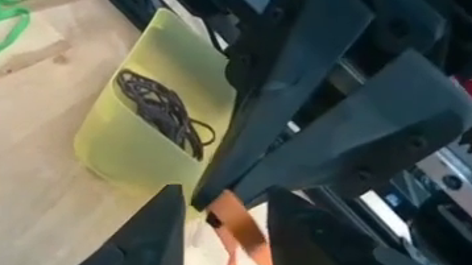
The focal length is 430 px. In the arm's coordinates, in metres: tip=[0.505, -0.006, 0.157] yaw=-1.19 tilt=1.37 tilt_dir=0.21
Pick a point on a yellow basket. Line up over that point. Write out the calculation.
Yellow basket: at (123, 148)
Going straight down, the gripper lands at: (224, 201)
Gap right in the image ~ 0.024 m, ignoring height (the point only appears left of the landing spot because of the viewpoint)
Gap up in the image ~ 0.151 m
Image right, in the arm's axes = (cos(yaw), sin(yaw)) = (cos(-1.19), sin(-1.19)) = (0.372, -0.928)
Image up, in the arm's axes = (-sin(yaw), cos(yaw)) = (0.928, 0.372)
Move = gap right * image right + gap up * image up = 0.024 * (0.372, -0.928) + 0.151 * (0.928, 0.372) = (0.149, 0.034) m
Target = tip + move = (0.505, -0.006) + (0.149, 0.034) = (0.654, 0.028) m
Length of the move = sqrt(0.149**2 + 0.034**2) = 0.153 m
Lined up already (within 0.02 m)? 0.153 >= 0.02, so no
